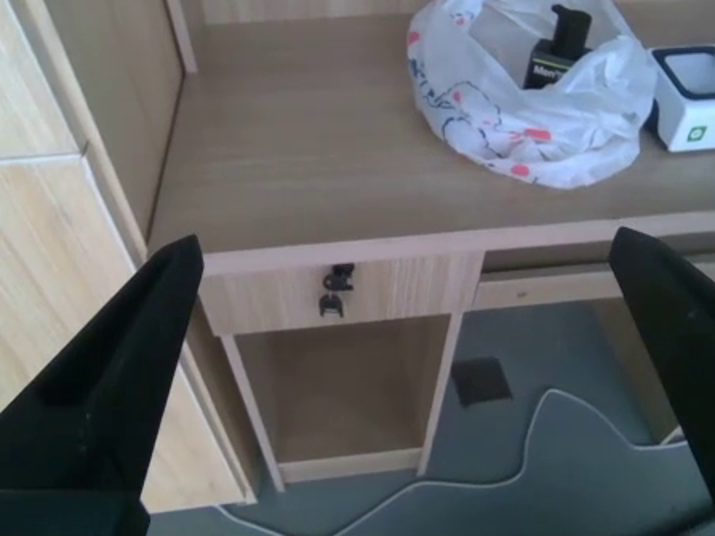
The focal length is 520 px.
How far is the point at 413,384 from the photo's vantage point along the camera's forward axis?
957mm

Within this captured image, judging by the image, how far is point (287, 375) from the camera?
103.5cm

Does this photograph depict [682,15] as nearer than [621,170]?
No

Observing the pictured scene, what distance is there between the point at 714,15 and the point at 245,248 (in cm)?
80.2

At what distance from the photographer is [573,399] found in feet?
3.724

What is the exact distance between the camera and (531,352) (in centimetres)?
120.9

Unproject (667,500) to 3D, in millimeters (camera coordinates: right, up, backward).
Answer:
(602, -451, -1008)

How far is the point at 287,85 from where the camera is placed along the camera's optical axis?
647mm

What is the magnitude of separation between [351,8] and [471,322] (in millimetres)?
774

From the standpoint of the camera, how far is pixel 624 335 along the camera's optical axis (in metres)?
1.132

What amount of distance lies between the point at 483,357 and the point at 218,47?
853 mm

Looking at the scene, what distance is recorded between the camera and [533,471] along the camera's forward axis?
104.0 cm

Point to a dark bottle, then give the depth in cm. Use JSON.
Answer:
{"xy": [559, 47], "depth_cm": 50.4}

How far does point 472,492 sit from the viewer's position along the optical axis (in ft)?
3.331

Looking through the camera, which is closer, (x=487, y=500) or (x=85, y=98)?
(x=85, y=98)

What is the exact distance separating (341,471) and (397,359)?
0.794 ft

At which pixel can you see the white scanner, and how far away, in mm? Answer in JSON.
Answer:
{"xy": [709, 93], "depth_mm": 541}

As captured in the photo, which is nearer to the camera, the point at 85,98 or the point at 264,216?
the point at 85,98

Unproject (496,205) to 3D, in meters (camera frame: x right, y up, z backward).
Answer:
(0.135, 0.059, -0.510)

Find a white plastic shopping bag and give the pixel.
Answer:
[531, 79]
